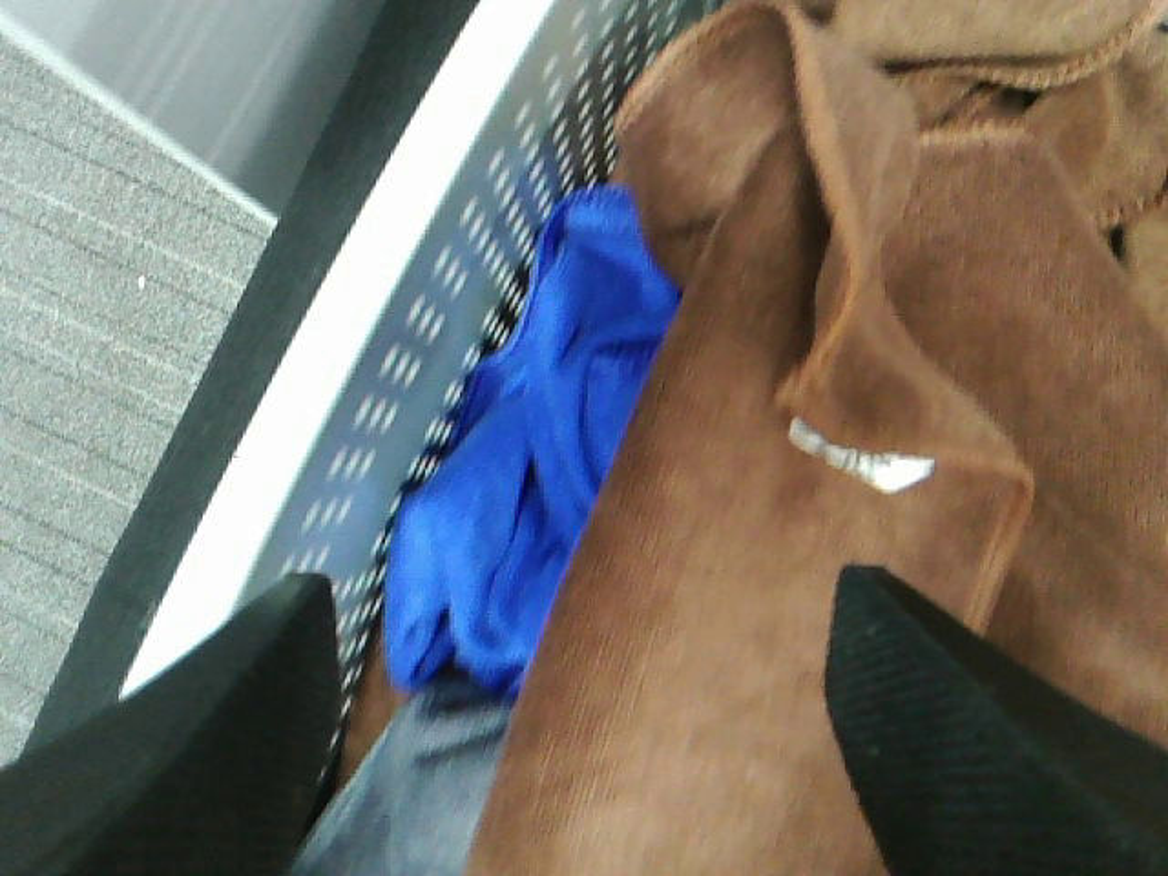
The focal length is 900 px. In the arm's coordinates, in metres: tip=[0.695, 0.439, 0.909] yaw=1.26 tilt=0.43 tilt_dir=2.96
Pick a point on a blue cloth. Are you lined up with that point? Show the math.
Blue cloth: pixel (531, 458)
Going straight down, the gripper lands at: (592, 565)
Error right in the picture ~ -0.017 m
Error up in the picture ~ 0.022 m
Picture right, in the arm's axes = (cos(yaw), sin(yaw)) = (cos(1.26), sin(1.26)) = (0.306, 0.952)
Picture up, in the arm's axes = (-sin(yaw), cos(yaw)) = (-0.952, 0.306)
Move = error right * picture right + error up * picture up = -0.017 * (0.306, 0.952) + 0.022 * (-0.952, 0.306) = (-0.026, -0.009) m
Target = tip + move = (0.695, 0.439) + (-0.026, -0.009) = (0.669, 0.430) m
Length of the move = sqrt((-0.026)**2 + (-0.009)**2) = 0.028 m
Lined up (within 0.02 m)? 0.028 >= 0.02, so no
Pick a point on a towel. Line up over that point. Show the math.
Towel: pixel (785, 550)
Going straight down, the gripper lands at: (592, 565)
Error right in the picture ~ 0.043 m
Error up in the picture ~ 0.002 m
Picture right, in the arm's axes = (cos(yaw), sin(yaw)) = (cos(1.26), sin(1.26)) = (0.306, 0.952)
Picture up, in the arm's axes = (-sin(yaw), cos(yaw)) = (-0.952, 0.306)
Move = error right * picture right + error up * picture up = 0.043 * (0.306, 0.952) + 0.002 * (-0.952, 0.306) = (0.011, 0.042) m
Target = tip + move = (0.695, 0.439) + (0.011, 0.042) = (0.706, 0.481) m
Length of the move = sqrt(0.011**2 + 0.042**2) = 0.043 m
Lined up already (within 0.02 m)? 0.043 >= 0.02, so no
